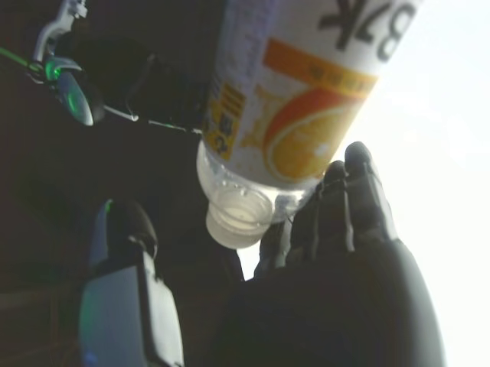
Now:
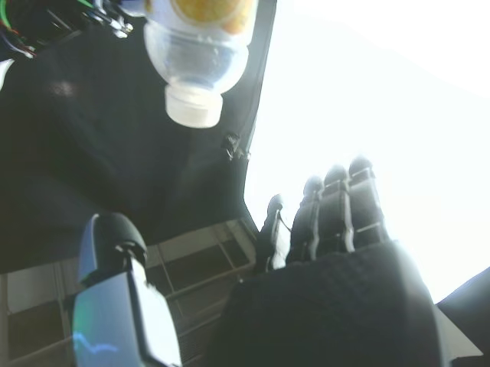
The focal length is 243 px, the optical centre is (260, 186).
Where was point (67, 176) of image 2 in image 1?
[34, 209]
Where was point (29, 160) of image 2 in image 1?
out of view
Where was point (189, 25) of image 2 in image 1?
moved
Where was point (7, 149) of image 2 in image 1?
out of view
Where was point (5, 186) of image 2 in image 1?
out of view
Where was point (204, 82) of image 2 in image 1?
moved
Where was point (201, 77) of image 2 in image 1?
moved
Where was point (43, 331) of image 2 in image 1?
[31, 332]
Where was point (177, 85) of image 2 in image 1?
moved
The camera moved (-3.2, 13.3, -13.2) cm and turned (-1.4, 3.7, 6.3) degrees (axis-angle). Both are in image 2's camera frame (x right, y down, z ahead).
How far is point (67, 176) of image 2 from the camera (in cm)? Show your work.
Same point in image 1: (34, 209)
Lens distortion: too large to triangulate
Depth ≈ 65.3 cm
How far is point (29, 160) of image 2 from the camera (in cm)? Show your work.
Same point in image 1: out of view, so can't triangulate
Depth ≈ 58.6 cm
